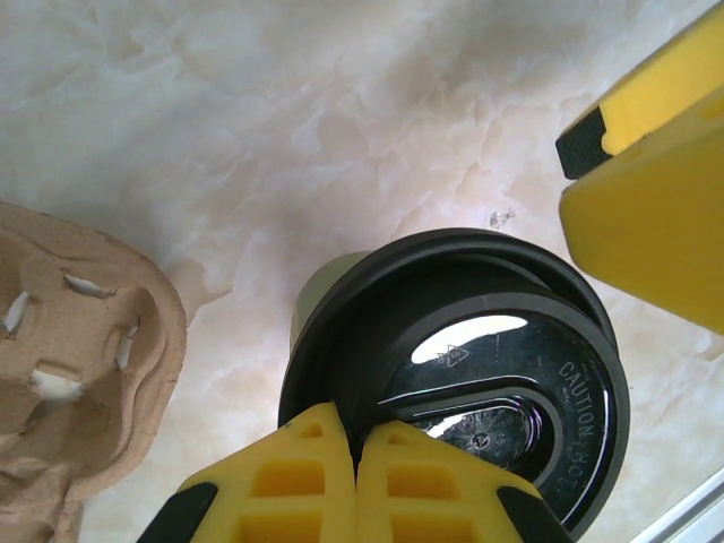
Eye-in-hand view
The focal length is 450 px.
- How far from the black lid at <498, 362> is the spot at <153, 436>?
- The spot at <153, 436> and the black lid at <498, 362> are 13.7 cm apart.
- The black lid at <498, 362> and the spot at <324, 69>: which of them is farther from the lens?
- Of the black lid at <498, 362> and the spot at <324, 69>, the camera is farther from the spot at <324, 69>.
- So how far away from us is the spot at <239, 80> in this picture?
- The spot at <239, 80> has a depth from the camera of 19.8 cm.
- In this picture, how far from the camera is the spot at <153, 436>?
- The estimated depth of the spot at <153, 436> from the camera is 16.8 cm.
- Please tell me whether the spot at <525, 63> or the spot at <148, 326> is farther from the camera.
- Given the spot at <525, 63> and the spot at <148, 326>, the farther one from the lens is the spot at <525, 63>.
